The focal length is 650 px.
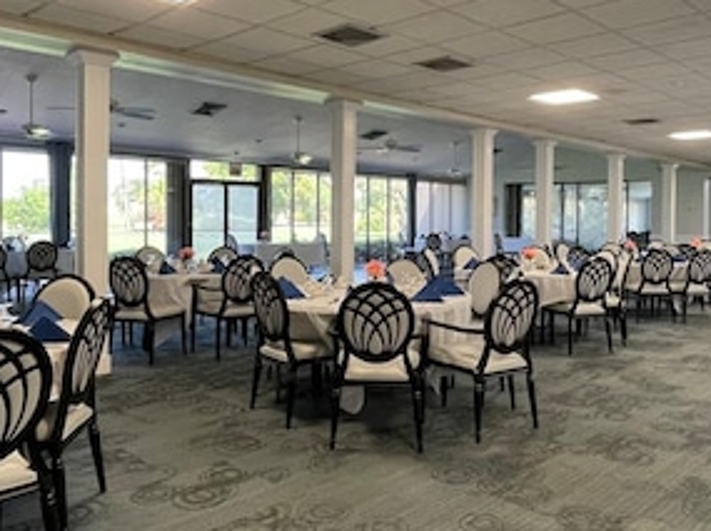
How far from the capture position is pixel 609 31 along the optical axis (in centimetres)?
495

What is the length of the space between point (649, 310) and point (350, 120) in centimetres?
552

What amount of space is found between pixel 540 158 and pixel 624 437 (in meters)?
7.86

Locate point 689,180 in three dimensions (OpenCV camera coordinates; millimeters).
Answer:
(8987, -2308, 16722)

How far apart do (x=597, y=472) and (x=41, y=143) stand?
42.6ft

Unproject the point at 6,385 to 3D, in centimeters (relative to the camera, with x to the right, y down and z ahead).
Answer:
(-125, 42, 242)

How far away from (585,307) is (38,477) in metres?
5.68

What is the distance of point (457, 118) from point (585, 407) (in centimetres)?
543

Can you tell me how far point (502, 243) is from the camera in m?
17.7

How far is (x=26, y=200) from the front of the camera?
13.6m

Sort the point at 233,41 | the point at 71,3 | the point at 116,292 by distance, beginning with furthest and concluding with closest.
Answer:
the point at 116,292, the point at 233,41, the point at 71,3

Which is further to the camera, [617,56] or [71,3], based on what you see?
[617,56]

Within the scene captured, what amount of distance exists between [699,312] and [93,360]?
9.22 meters

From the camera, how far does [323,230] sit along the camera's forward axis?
18555 mm

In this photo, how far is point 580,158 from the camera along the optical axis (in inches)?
666

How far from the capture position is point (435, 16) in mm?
4718

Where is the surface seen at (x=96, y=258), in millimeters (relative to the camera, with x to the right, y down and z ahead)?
(-2263, -87, 5816)

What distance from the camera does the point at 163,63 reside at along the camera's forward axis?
19.8 feet

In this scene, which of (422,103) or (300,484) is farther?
(422,103)

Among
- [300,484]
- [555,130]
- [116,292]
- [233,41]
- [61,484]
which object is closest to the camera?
[61,484]

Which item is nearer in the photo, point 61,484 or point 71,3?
point 61,484

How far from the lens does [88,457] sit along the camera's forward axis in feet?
12.7

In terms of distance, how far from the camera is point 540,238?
434 inches
